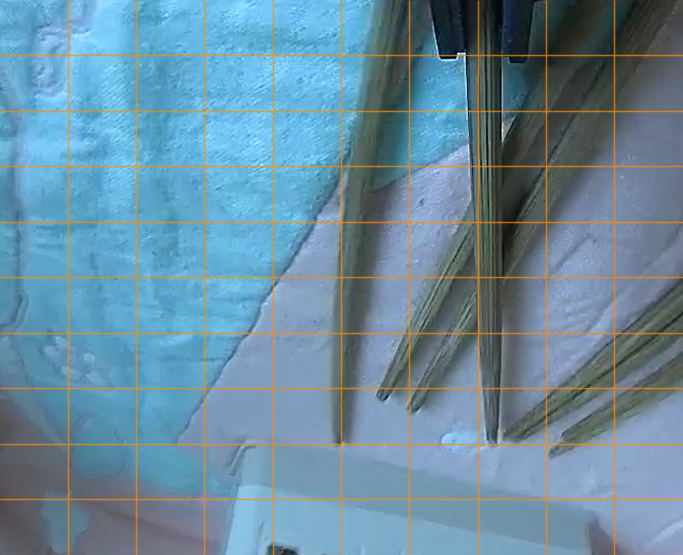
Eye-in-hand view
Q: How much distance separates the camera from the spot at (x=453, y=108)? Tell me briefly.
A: Estimated at 14.3 cm.
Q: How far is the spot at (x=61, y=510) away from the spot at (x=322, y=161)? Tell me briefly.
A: Roughly 36.7 cm in a straight line.
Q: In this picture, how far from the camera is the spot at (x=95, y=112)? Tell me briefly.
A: Approximately 16.1 cm.
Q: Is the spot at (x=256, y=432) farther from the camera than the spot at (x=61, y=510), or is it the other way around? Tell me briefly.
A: Probably the spot at (x=61, y=510).
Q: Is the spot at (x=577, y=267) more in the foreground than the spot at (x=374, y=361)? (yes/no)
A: yes
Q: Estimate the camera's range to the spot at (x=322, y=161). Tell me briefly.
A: Roughly 16.1 cm from the viewpoint.
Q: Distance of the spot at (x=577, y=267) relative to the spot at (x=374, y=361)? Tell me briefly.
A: Around 8.2 cm.
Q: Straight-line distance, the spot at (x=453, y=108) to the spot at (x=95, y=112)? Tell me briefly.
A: I get 9.5 cm.
